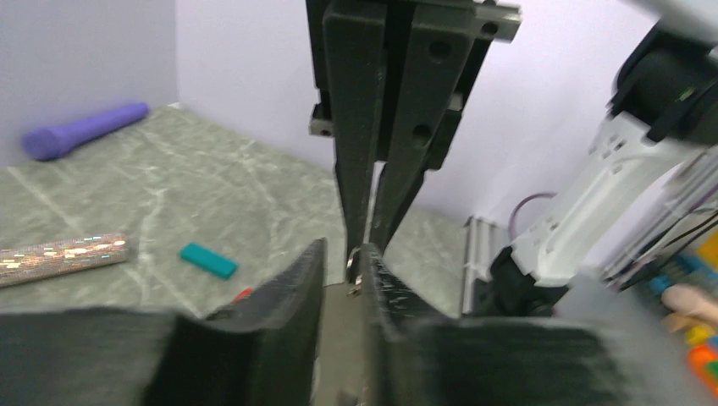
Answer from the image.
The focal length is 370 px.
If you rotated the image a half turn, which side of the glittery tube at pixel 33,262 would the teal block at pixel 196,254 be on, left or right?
Left.
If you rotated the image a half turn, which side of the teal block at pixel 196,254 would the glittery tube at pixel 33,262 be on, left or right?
Right.
